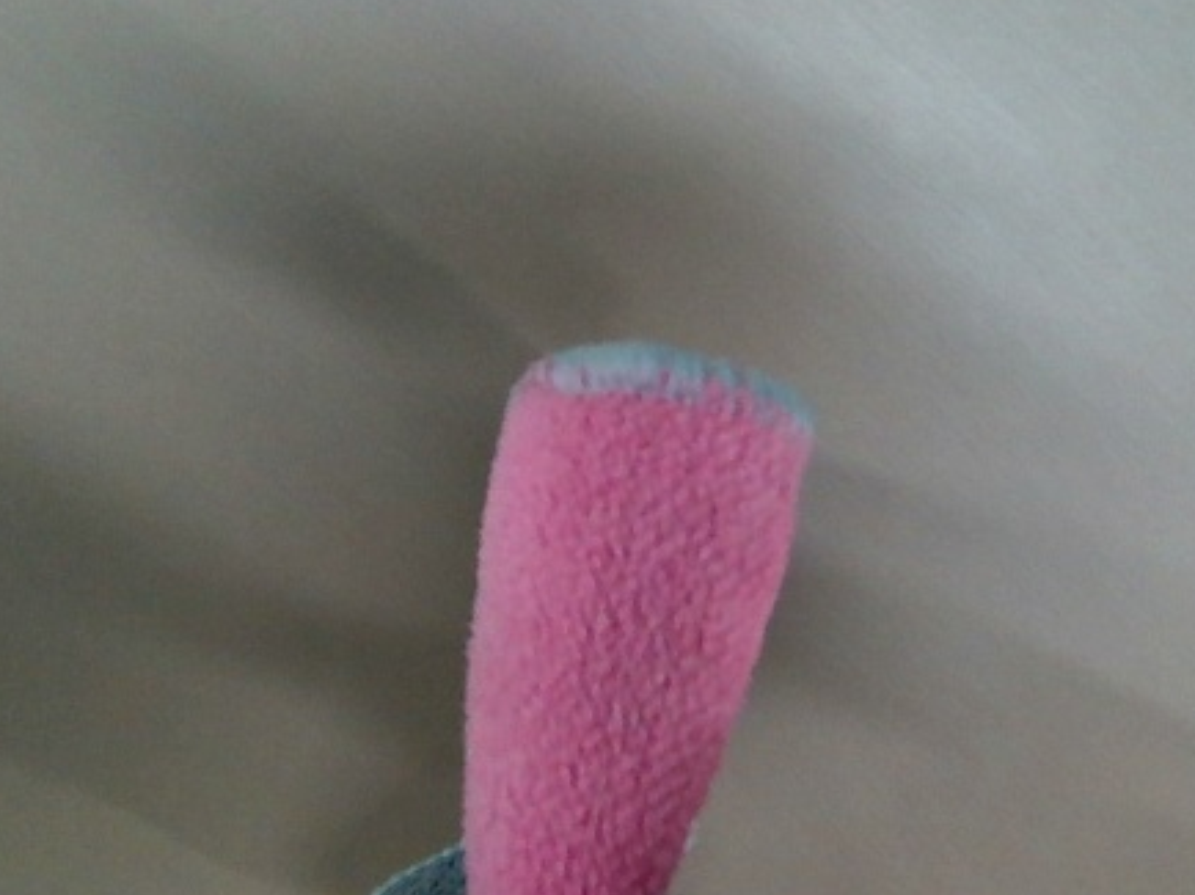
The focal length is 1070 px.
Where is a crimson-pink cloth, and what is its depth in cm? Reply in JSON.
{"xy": [637, 524], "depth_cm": 11.7}
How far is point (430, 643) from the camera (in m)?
0.207
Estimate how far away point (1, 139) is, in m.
0.186
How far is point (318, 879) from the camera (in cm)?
22.4
